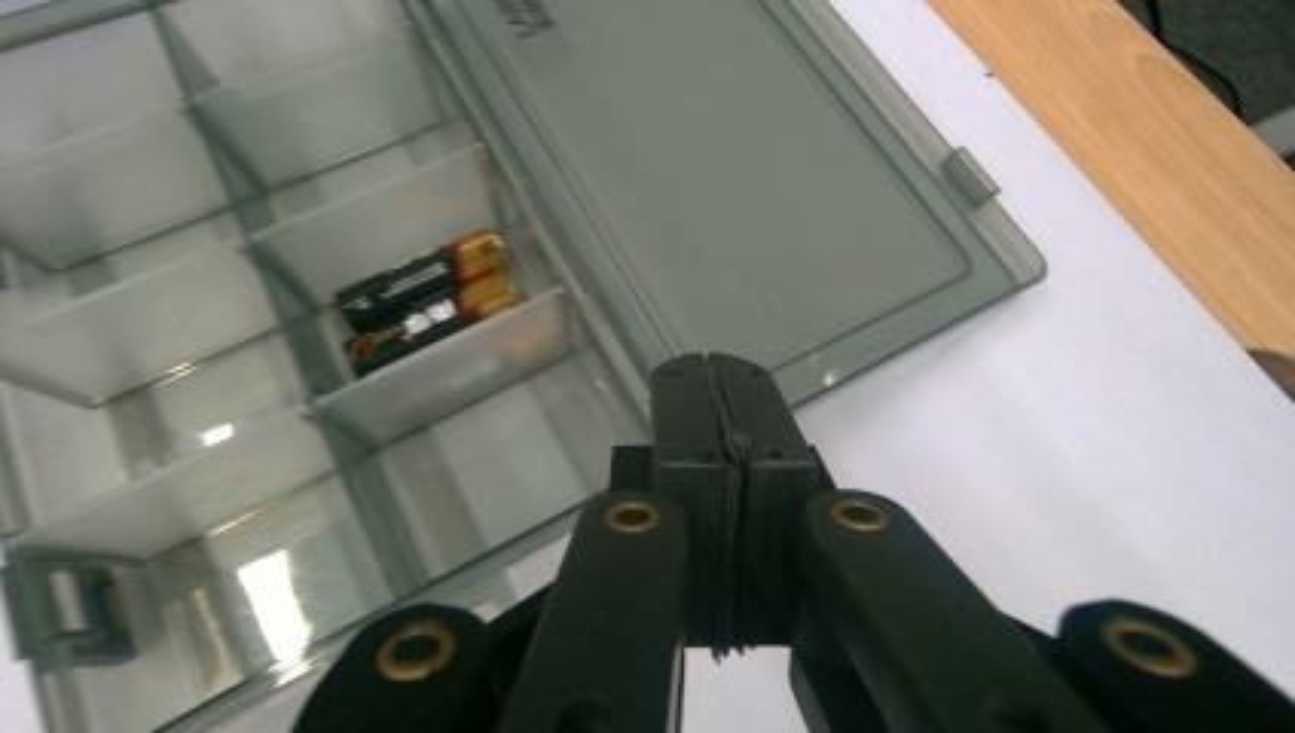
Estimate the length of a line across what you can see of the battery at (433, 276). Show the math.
Actual size ≈ 5.0 cm
Edge pixels: (342, 316), (505, 246)
Size in the image = √((505 − 342)² + (316 − 246)²) = 177 px
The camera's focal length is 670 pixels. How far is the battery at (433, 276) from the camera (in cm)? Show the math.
Depth = focal length × actual size / size in the image = 670 × 5.0 / 177 = 18.9 cm
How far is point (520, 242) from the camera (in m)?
0.204
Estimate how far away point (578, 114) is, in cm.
22.9
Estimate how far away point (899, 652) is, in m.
0.053
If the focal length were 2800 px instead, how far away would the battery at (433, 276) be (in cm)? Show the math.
Depth = focal length × actual size / size in the image = 2800 × 5.0 / 177 = 79.1 cm
